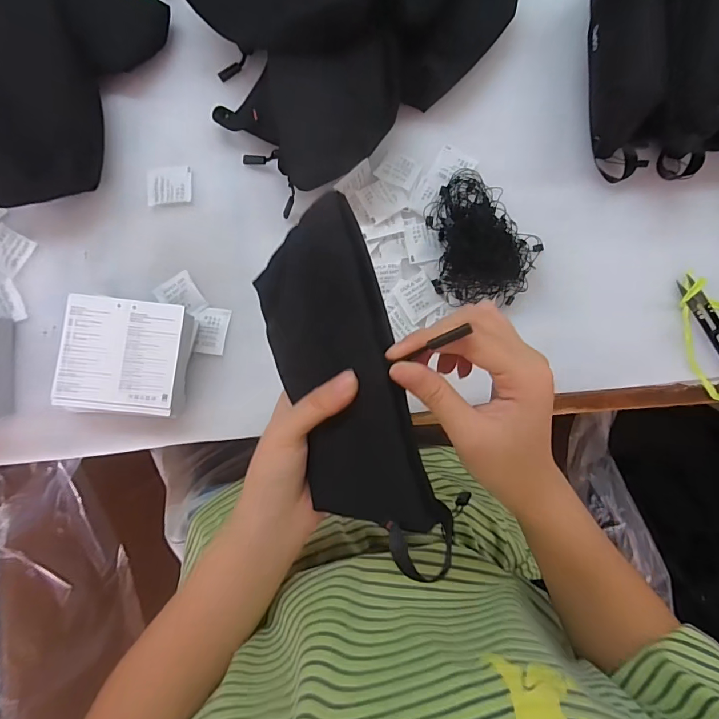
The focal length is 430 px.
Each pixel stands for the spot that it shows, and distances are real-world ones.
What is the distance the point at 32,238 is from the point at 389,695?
1.561ft

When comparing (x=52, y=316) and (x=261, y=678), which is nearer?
(x=261, y=678)

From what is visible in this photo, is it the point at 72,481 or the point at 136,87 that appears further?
the point at 72,481

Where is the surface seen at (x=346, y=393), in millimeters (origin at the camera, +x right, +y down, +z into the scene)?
(-6, 18, 249)

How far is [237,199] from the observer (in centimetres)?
42.6

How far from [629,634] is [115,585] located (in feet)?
2.441

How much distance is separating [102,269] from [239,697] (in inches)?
14.52

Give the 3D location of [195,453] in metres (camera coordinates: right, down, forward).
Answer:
(-0.192, 0.108, 0.547)

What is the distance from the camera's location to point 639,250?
415 millimetres

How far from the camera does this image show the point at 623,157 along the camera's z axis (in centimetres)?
41.0

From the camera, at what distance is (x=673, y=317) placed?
41.3 centimetres

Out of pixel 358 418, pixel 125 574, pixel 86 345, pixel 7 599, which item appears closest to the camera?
pixel 358 418

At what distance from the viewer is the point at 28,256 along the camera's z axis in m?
0.433

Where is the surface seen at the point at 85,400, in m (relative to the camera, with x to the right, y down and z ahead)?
(-0.234, 0.032, 0.404)

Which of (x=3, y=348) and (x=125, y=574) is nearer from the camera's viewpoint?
(x=3, y=348)

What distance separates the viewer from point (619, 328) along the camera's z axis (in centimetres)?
42.0

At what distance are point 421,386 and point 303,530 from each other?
13.6 cm

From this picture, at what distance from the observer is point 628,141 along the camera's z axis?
387 millimetres

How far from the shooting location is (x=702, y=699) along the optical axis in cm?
24.2

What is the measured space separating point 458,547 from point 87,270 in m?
0.422

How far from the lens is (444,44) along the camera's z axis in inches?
15.21

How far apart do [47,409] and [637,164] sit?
0.617 meters

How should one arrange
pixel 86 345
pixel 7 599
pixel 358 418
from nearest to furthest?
pixel 358 418 → pixel 86 345 → pixel 7 599
